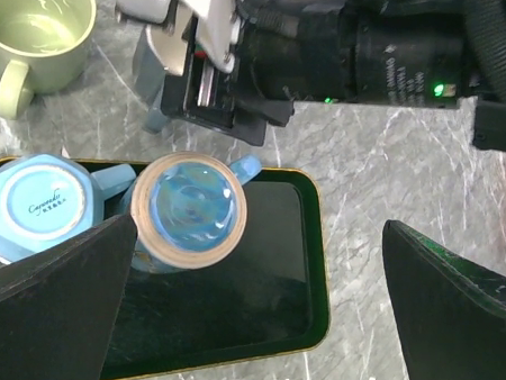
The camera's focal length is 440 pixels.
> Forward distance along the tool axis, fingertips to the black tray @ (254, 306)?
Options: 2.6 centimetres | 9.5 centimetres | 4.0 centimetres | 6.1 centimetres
9.5 centimetres
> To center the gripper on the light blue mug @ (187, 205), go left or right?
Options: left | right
left
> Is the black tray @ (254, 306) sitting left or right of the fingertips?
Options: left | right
left
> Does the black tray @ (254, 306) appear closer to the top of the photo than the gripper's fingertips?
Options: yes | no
no
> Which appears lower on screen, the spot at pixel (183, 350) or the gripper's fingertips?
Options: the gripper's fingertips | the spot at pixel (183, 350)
the spot at pixel (183, 350)
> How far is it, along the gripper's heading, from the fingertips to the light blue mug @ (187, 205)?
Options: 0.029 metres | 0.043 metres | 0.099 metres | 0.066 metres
0.099 metres
